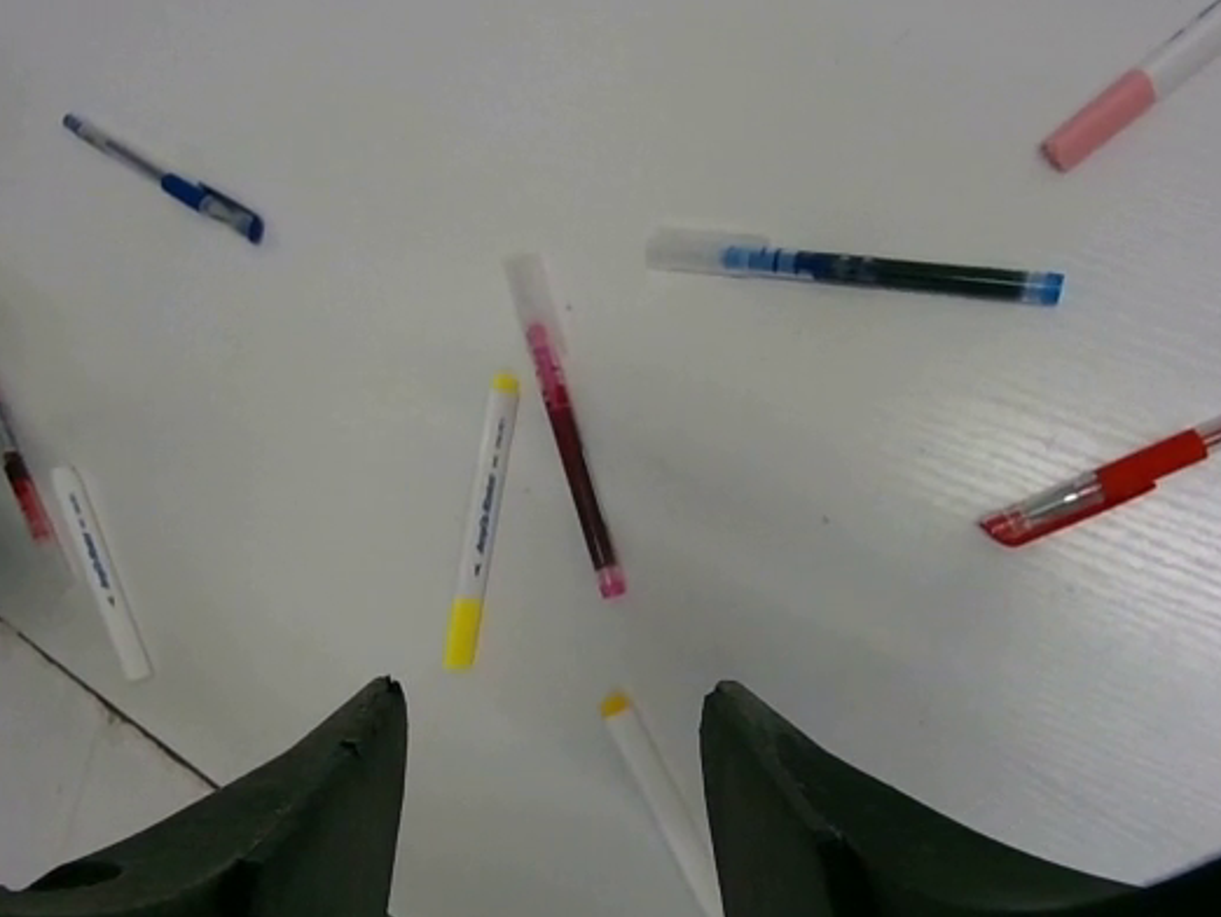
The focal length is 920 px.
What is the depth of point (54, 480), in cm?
47.6
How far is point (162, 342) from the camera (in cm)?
45.4
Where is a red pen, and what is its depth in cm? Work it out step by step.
Pixel: (536, 307)
Edge pixels: (522, 255), (611, 596)
Size in pixels = sqrt((611 - 522)^2 + (596 - 255)^2) = 352 px
Real size: about 14.2 cm
Depth = focal length * real size / size in pixels = 920 * 14.2 / 352 = 37.1 cm
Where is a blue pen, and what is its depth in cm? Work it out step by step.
Pixel: (677, 249)
Edge pixels: (648, 247), (1063, 286)
Size in pixels = sqrt((1063 - 648)^2 + (286 - 247)^2) = 417 px
Real size: about 14.3 cm
Depth = focal length * real size / size in pixels = 920 * 14.3 / 417 = 31.5 cm
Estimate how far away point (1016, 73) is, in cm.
29.6
